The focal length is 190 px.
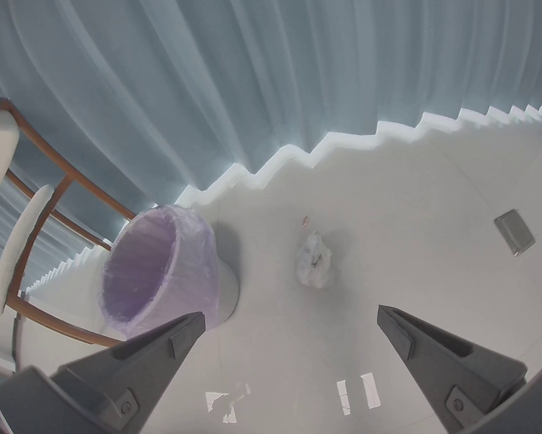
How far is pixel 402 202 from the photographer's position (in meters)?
0.431

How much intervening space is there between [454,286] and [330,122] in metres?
0.612

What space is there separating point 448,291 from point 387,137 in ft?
1.819

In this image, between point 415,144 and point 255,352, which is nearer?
point 255,352

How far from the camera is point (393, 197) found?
0.448 meters

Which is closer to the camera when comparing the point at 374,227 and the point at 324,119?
the point at 374,227

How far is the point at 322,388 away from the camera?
0.261 metres

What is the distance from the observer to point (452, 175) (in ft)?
1.381

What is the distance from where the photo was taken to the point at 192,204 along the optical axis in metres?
0.704

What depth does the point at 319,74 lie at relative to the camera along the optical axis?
1.422 feet

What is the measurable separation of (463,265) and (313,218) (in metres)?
0.402

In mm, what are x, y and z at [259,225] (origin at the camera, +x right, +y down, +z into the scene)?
(-35, 24, 553)

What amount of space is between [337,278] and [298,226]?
0.177m

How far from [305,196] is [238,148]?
0.848 feet

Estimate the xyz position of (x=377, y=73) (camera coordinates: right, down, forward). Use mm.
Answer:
(307, -433, 423)

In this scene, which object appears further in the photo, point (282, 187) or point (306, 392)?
point (282, 187)

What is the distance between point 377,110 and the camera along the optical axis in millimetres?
543

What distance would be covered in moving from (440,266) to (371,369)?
26.8 cm

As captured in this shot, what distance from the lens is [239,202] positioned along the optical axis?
2.088 feet

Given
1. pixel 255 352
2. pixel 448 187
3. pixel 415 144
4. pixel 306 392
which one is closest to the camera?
pixel 306 392

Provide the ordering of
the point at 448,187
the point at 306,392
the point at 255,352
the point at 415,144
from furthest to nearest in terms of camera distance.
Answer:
the point at 415,144, the point at 448,187, the point at 255,352, the point at 306,392

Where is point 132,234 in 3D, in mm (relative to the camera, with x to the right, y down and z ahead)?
(-304, 35, 363)

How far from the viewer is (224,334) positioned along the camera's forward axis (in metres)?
0.376
